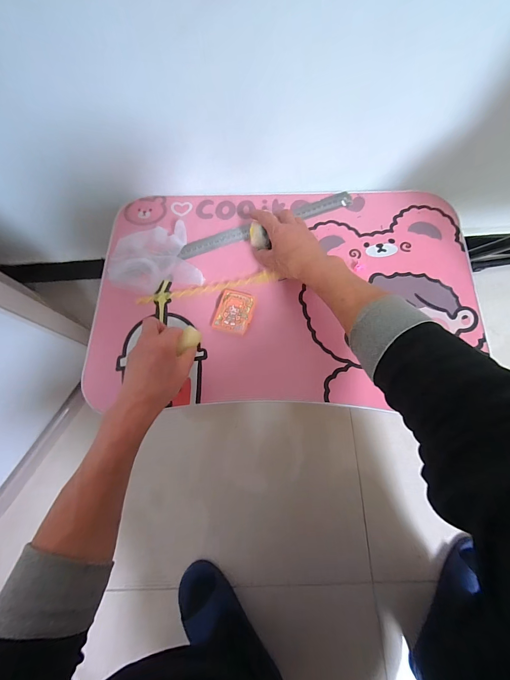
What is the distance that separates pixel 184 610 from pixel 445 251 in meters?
0.790

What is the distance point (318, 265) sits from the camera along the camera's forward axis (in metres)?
0.347

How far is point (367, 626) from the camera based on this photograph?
529mm

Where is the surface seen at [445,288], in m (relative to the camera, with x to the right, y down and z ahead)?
(0.294, -0.079, 0.440)

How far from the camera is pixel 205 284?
0.459 metres

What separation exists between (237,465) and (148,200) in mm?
566

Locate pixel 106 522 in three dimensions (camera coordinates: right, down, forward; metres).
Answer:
(-0.143, 0.175, 0.274)

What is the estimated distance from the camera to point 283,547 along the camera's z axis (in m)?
0.587

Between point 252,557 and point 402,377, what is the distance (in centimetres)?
54.7

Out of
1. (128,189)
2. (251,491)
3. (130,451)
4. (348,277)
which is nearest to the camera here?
(130,451)

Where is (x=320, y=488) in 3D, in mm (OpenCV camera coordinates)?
(142, 321, 614)

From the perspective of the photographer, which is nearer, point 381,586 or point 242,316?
point 242,316

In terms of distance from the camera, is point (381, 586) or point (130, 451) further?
point (381, 586)

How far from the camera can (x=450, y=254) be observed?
459 millimetres

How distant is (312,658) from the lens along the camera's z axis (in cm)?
51.6

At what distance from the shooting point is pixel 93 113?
454mm

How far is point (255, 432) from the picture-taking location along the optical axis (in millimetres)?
638

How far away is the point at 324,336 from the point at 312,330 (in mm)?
20

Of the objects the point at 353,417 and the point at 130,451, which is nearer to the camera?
the point at 130,451

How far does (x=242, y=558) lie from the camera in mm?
576

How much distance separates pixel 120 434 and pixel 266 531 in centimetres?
46.5

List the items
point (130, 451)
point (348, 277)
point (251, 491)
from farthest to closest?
1. point (251, 491)
2. point (348, 277)
3. point (130, 451)

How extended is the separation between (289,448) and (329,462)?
0.090 m
